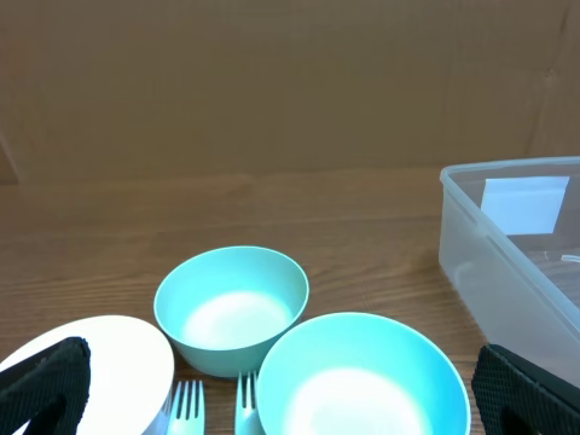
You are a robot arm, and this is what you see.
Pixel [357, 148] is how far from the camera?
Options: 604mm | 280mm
604mm
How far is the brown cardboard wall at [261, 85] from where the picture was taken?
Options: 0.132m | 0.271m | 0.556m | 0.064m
0.556m
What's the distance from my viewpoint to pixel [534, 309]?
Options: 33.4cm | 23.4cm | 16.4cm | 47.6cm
23.4cm
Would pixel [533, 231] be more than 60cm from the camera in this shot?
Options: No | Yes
No
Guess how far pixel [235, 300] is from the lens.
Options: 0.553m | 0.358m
0.358m
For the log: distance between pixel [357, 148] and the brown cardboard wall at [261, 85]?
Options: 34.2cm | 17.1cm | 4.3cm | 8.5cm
17.1cm
